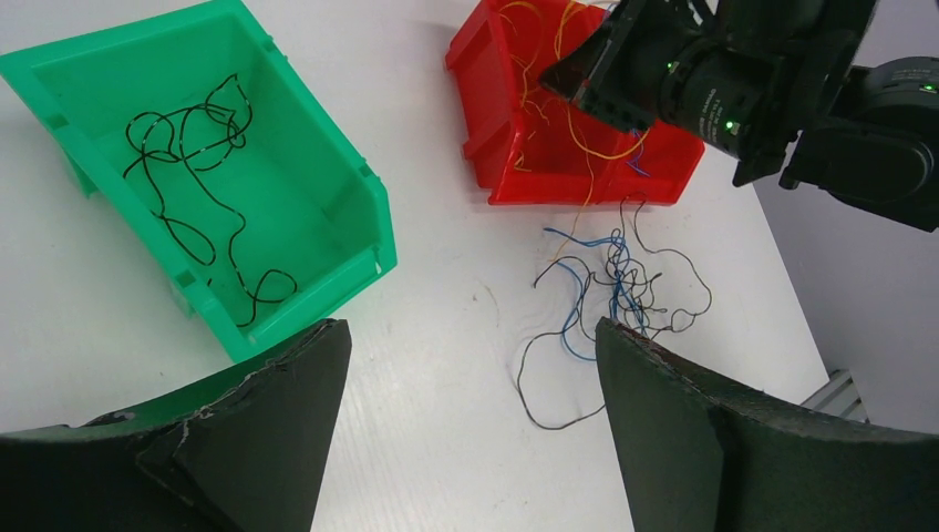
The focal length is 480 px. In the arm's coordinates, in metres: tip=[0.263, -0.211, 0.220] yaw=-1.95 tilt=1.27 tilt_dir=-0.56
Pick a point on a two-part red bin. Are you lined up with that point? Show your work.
Two-part red bin: at (516, 119)
Going straight down, the gripper lands at: (317, 389)
Offset right in the image ≈ 0.103 m
Offset up in the image ≈ 0.195 m
Image right, in the arm's axes = (cos(yaw), sin(yaw)) = (cos(-1.95), sin(-1.95)) = (-0.370, -0.929)
Image up, in the arm's axes = (-sin(yaw), cos(yaw)) = (0.929, -0.370)
Move = offset right × image right + offset up × image up = 0.103 × (-0.370, -0.929) + 0.195 × (0.929, -0.370) = (0.143, -0.168) m
Goal = tip + move = (0.263, -0.211) + (0.143, -0.168) = (0.406, -0.379) m
Length of the move = √(0.143² + (-0.168)²) = 0.221 m
Lined up (within 0.02 m)? 0.221 ≥ 0.02, so no
